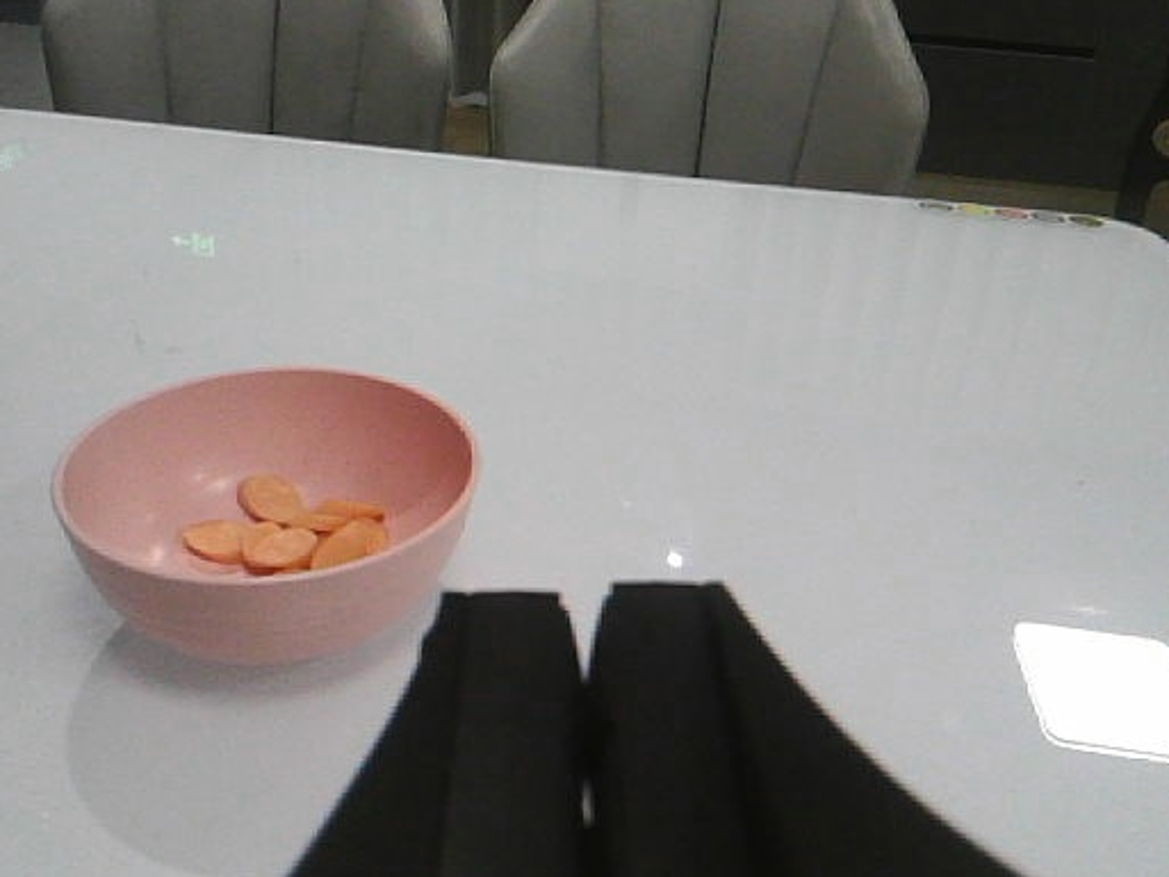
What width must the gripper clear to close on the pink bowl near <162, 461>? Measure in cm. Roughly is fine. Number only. 12
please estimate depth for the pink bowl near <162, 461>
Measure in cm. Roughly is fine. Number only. 40
